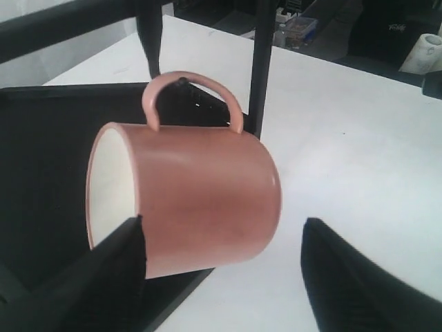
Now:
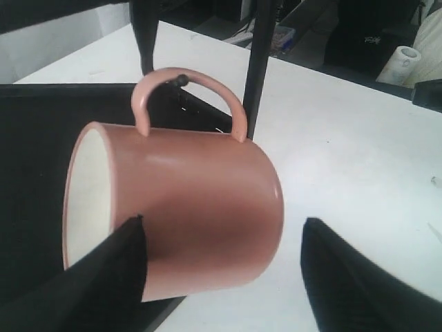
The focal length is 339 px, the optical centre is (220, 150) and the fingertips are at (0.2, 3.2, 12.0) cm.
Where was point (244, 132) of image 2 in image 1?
[240, 125]
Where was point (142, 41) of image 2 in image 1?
[148, 51]
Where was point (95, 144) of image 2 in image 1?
[113, 142]
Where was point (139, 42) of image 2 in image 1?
[146, 51]
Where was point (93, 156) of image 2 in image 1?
[110, 153]
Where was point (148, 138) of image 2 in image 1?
[159, 134]
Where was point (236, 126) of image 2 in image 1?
[233, 121]
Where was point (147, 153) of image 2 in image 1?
[157, 148]
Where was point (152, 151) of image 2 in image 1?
[161, 146]
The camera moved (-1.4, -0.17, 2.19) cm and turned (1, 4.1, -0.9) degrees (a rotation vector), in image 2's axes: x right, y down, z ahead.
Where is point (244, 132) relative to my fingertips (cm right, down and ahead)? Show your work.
Match in image 1: (240, 125)
Lens distortion: small
Corrected for the turn = (240, 125) rotated by (-1, -4.1, 0.9) degrees = (216, 131)
Disparity in x = 216 - 244 = -28 px
Pixels from centre = 216 - 220 = -4 px
Depth = (focal length * move right - pixels from centre * move ahead) / disparity = (339 * (-1.4) - (-4) * 2.19) / (-28) = (-474.6 - (-8.76)) / (-28) = -465.84 / (-28) = 16.6 cm
Right of the camera = (x - centre x) * depth / focal length = (244 - 220) * 16.6 / 339 = 1.2 cm
Down from the camera = (y - centre y) * depth / focal length = (132 - 150) * 16.6 / 339 = -0.9 cm
Offset = (right, down, depth) - fingertips = (1.2, -0.9, 16.6) - (0.2, 3.2, 12.0) = (1.0, -4.1, 4.6) cm
Is that point where the fingertips would close? no
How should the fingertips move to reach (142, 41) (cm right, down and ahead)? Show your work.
Match in image 1: (148, 51)
Lens distortion: small
Corrected for the turn = (148, 51) rotated by (-1, -4.1, 0.9) degrees = (124, 54)
Disparity in x = 124 - 142 = -18 px
Pixels from centre = 124 - 220 = -96 px
Depth = (focal length * move right - pixels from centre * move ahead) / disparity = (339 * (-1.4) - (-96) * 2.19) / (-18) = (-474.6 - (-210.24)) / (-18) = -264.36 / (-18) = 14.7 cm
Right of the camera = (x - centre x) * depth / focal length = (142 - 220) * 14.7 / 339 = -3.4 cm
Down from the camera = (y - centre y) * depth / focal length = (41 - 150) * 14.7 / 339 = -4.7 cm
Offset = (right, down, depth) - fingertips = (-3.4, -4.7, 14.7) - (0.2, 3.2, 12.0) = (-3.6, -7.9, 2.7) cm
Is that point where the fingertips would close? no
